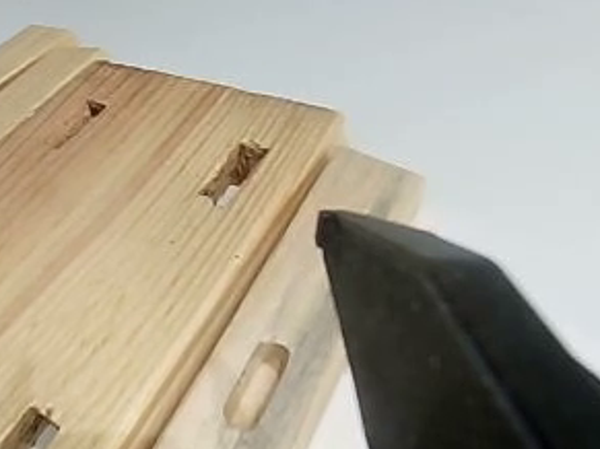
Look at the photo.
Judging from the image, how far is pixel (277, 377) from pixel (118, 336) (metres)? 0.048 metres
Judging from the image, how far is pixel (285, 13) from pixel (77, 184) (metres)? 0.179 metres
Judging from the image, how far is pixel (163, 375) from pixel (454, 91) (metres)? 0.189 metres
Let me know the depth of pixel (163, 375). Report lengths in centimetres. 17.8 centimetres
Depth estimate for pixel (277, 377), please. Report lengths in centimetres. 18.2 centimetres
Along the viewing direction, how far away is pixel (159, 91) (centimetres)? 26.4 centimetres
